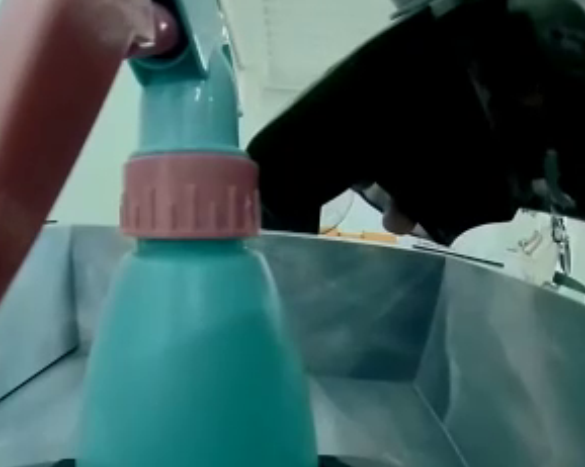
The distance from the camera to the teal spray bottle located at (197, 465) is 4.4 centimeters.
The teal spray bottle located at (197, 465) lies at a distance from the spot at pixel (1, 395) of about 24.1 centimeters.
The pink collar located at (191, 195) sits 5.8 centimeters from the camera.
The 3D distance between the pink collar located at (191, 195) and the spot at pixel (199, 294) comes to 1.9 centimeters.
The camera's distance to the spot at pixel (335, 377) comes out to 27.5 centimeters.
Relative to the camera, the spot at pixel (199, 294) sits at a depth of 5.5 centimeters.
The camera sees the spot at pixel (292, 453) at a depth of 5.7 centimeters.
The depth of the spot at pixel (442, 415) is 21.8 centimeters.
